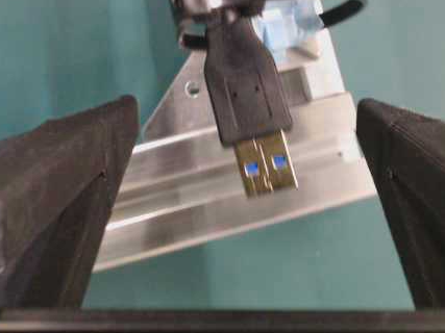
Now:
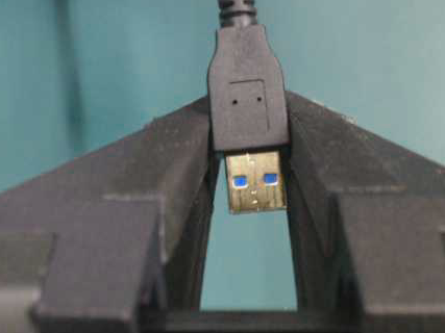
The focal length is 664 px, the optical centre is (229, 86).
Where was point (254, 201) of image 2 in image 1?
moved
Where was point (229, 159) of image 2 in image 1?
moved
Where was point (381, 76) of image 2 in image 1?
out of view
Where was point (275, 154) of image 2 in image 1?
moved
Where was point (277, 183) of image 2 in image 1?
moved
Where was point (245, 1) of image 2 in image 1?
moved
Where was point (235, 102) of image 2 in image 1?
moved
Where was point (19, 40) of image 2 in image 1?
out of view
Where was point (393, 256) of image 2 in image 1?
on the gripper
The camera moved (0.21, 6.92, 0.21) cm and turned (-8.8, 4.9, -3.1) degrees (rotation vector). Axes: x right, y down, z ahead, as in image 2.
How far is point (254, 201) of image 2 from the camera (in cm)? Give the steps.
In image 1: it moved, so can't triangulate
Depth by eye ≈ 11.8 cm
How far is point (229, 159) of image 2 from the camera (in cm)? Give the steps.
In image 1: it moved, so can't triangulate
Depth by eye ≈ 11.8 cm
